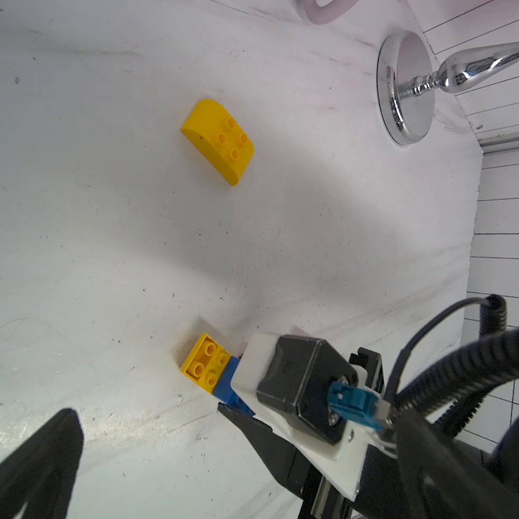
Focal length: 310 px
tool tip to the yellow lego brick at pixel <212, 129>, distance please
Give it in mm. 204 millimeters
